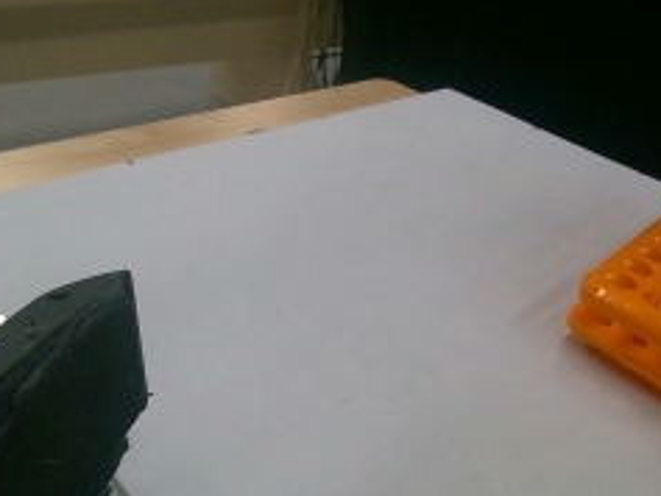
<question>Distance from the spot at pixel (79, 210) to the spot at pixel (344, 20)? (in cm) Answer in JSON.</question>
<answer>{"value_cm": 131.3}</answer>
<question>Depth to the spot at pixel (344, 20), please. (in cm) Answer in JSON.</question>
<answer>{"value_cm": 159.3}</answer>
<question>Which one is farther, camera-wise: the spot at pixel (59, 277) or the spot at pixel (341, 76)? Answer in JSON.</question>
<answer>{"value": "spot at pixel (341, 76)"}</answer>
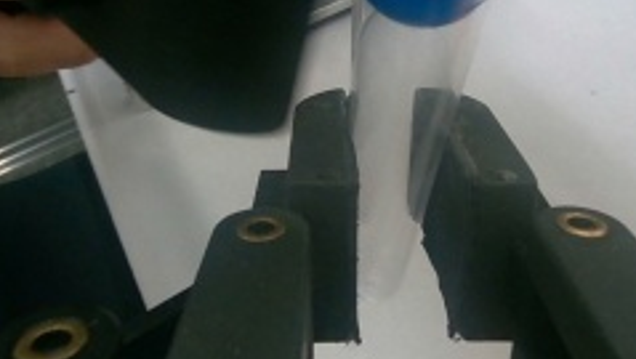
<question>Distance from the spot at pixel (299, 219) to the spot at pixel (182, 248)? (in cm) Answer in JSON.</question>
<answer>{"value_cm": 17.3}</answer>
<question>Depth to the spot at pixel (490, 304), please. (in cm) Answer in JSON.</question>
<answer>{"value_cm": 8.4}</answer>
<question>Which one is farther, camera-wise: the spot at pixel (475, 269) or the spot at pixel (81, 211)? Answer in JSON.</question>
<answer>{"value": "spot at pixel (81, 211)"}</answer>
